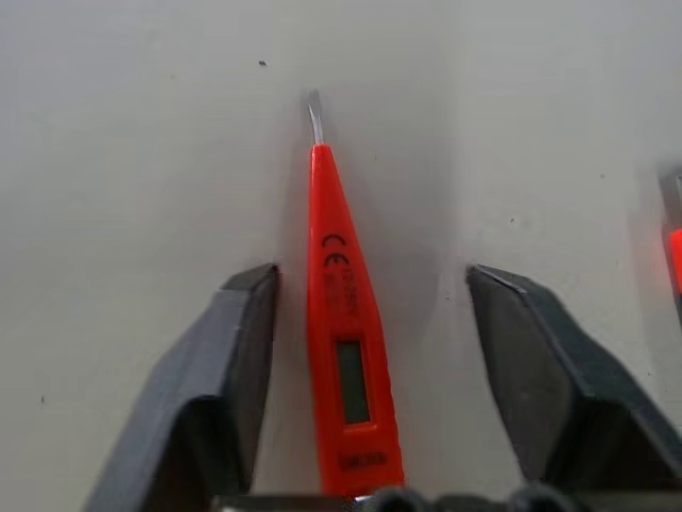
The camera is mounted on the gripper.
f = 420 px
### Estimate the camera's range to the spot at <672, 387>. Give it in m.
0.108 m

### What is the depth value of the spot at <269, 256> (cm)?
10.2 cm

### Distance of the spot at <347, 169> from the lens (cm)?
11.1 cm

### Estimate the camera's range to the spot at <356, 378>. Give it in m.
0.091 m

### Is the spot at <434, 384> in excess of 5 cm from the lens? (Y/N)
Y

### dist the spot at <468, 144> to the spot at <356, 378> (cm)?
7.3 cm

